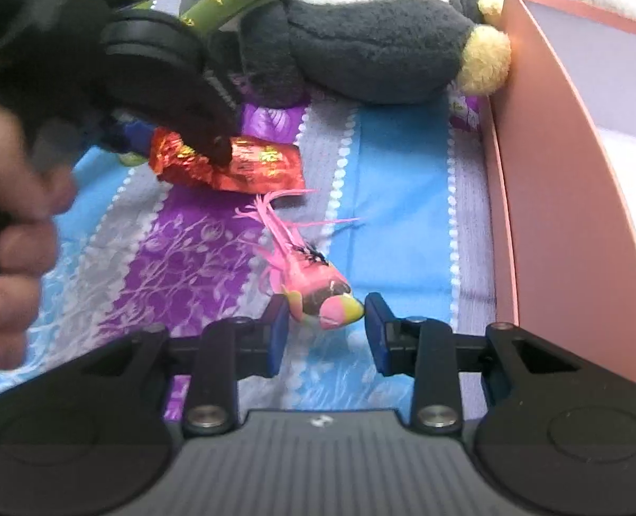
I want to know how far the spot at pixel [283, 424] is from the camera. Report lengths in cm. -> 6.4 cm
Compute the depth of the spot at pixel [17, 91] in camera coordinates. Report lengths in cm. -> 8.4 cm
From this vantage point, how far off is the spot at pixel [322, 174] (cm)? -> 26.9 cm
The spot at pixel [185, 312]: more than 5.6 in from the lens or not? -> Yes
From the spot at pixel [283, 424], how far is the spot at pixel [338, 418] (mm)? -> 10 mm
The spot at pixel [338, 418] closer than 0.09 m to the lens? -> Yes
